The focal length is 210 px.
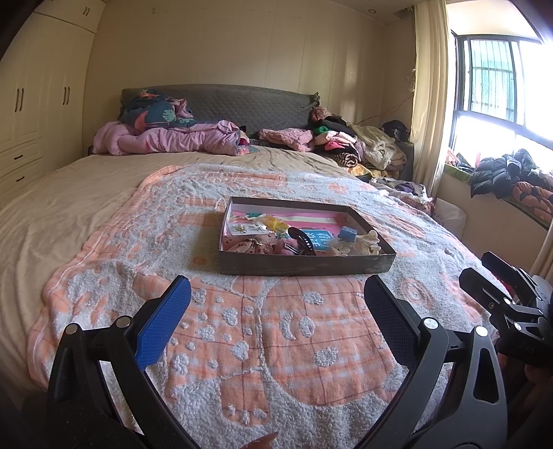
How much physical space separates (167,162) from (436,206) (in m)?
1.973

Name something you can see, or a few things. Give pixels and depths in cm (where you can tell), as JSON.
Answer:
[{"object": "bright barred window", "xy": [498, 107]}, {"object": "orange-and-white blanket", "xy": [263, 332], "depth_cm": 21.6}, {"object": "dark tray", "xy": [308, 266], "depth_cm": 30.9}]

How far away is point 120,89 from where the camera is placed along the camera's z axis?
5.290 feet

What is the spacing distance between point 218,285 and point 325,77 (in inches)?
102.44

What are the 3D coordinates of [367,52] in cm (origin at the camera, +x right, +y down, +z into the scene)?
(117.9, -216.4, 191.9)

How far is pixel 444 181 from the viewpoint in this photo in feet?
4.783

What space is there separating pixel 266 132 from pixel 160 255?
1.809 metres

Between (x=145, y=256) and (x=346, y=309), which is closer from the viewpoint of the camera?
(x=346, y=309)

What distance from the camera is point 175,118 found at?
124.1cm

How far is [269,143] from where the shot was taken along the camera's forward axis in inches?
73.34

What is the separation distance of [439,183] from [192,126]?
6.889 feet

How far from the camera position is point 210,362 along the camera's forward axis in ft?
0.561

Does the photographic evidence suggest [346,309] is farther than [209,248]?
No

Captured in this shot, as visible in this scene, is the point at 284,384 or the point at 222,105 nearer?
the point at 284,384

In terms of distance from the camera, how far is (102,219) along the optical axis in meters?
0.374

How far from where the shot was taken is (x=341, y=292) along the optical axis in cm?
28.6

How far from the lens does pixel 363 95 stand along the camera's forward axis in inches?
86.82

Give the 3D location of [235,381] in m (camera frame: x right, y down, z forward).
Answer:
(-0.038, 0.156, 0.159)
